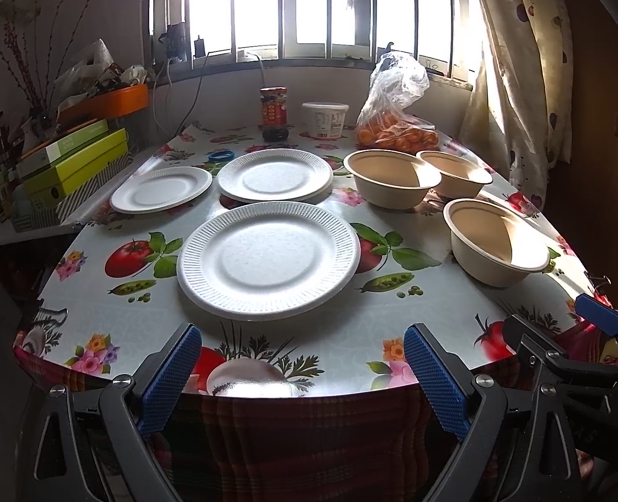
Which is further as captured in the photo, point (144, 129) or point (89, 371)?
point (144, 129)

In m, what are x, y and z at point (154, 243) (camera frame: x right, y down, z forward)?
(-0.184, -0.010, 0.272)

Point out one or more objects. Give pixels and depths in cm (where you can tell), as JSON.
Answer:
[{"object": "dark jar", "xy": [274, 113], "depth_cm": 55.7}, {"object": "curtain", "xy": [523, 74]}, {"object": "white tub", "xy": [325, 119], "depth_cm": 57.9}]

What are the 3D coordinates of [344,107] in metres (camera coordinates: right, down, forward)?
(0.089, -0.352, 0.569)

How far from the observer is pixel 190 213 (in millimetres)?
322

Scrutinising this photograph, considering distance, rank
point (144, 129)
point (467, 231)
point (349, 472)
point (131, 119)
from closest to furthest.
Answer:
point (349, 472)
point (467, 231)
point (131, 119)
point (144, 129)

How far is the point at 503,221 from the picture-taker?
0.252 meters

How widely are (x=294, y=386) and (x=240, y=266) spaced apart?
0.421 ft

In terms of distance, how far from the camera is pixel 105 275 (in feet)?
0.742

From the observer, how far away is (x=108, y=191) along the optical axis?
16.78 inches

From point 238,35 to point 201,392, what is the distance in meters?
0.863

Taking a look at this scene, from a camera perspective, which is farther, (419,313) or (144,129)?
(144,129)

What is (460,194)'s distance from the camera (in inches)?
13.04

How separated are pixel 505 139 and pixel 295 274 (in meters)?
0.752

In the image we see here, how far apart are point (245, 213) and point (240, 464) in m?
0.259

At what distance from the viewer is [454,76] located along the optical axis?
0.698 m

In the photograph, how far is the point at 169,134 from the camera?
69.4 cm

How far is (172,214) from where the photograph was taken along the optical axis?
32.2 cm
